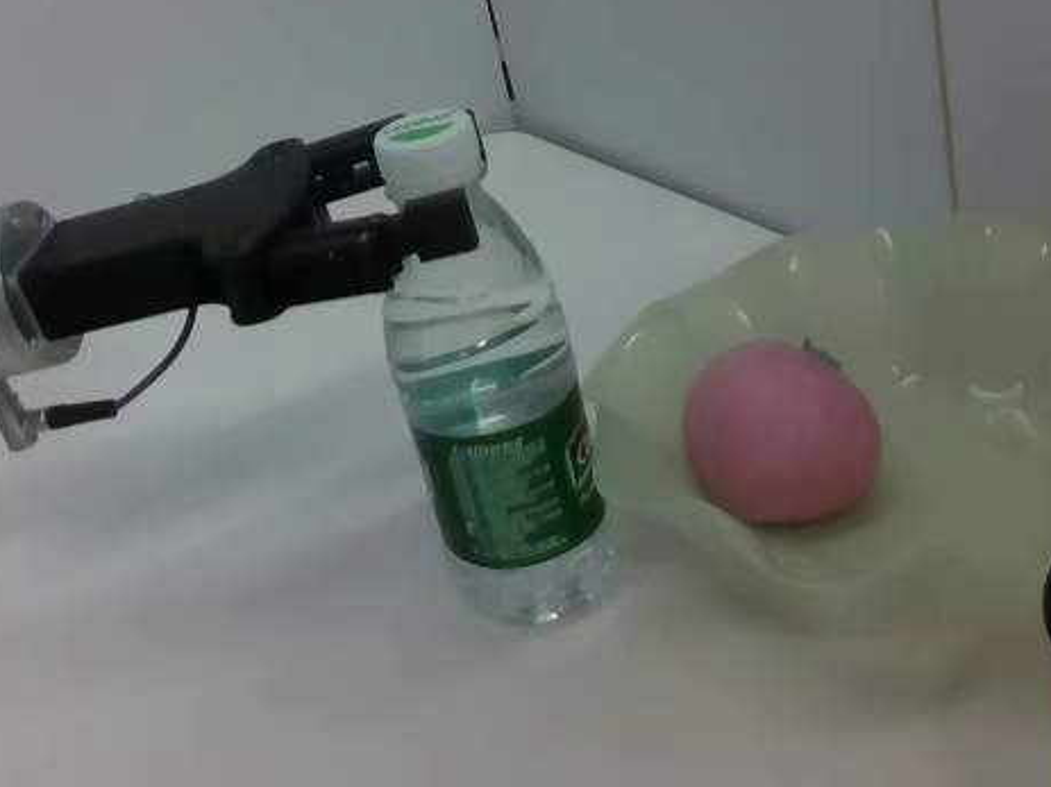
[request] Quick check: the pink peach wider than 100 mm?
[reply] no
[request] Tell me the distance from the viewpoint to the pink peach. I need it in millimeters.
[reply] 461 mm
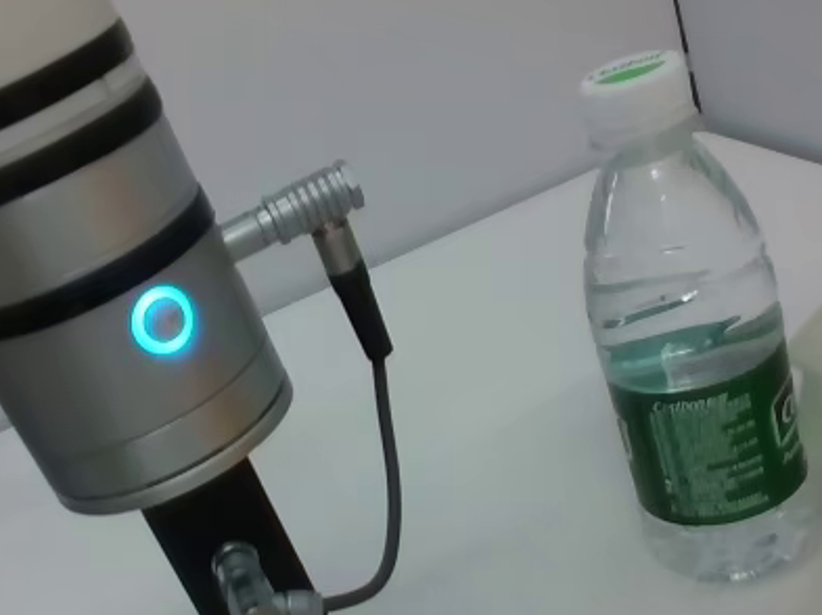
[request] Quick check: the bottle wider than 100 mm?
[reply] no
[request] Tell me the distance from the viewpoint to the bottle. I need it in millimeters.
[reply] 396 mm
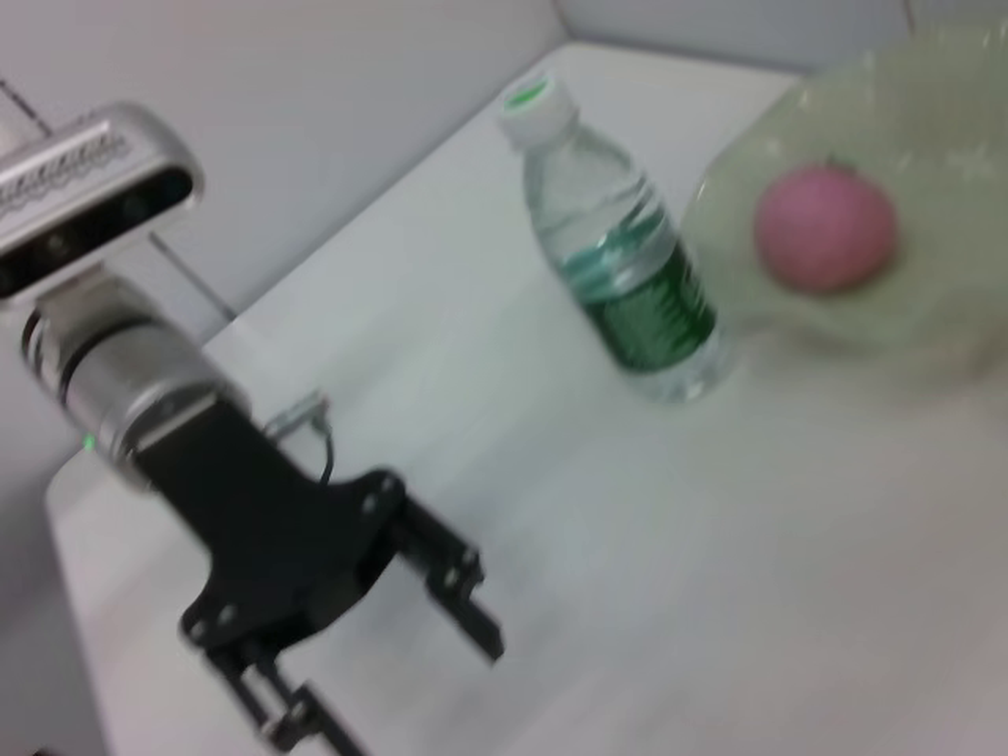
[request] Tell me the distance from the viewpoint to the bottle. I need it in millimeters.
[reply] 428 mm
